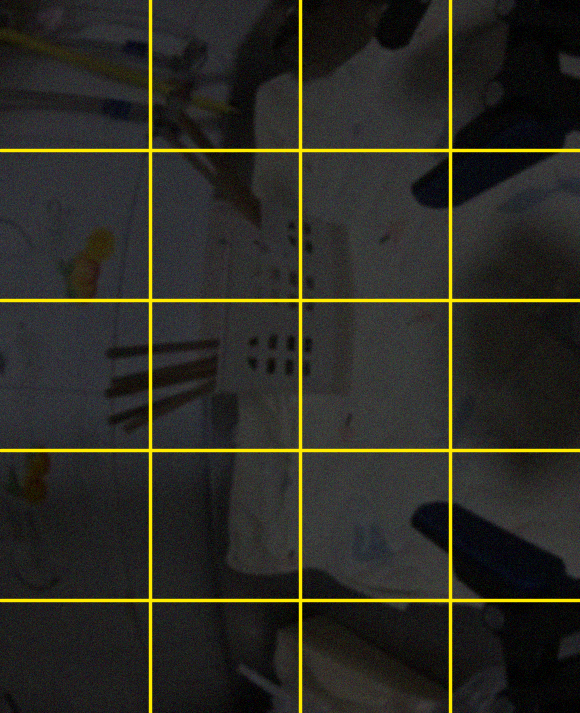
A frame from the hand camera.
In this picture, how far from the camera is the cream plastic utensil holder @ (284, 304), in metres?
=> 0.336
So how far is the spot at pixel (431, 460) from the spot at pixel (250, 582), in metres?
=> 0.276
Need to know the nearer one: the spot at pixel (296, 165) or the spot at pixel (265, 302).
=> spot at pixel (265, 302)
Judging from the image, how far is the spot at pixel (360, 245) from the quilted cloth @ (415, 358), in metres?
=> 0.142
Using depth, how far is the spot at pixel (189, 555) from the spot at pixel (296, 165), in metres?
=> 0.542
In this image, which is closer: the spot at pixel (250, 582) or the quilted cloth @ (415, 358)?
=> quilted cloth @ (415, 358)
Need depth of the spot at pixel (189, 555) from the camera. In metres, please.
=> 0.385
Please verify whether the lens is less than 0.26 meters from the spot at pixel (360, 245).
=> No.
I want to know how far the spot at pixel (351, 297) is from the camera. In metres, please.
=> 0.376
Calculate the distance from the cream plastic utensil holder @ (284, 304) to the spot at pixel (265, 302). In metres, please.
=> 0.020
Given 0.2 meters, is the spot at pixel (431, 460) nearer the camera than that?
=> No.
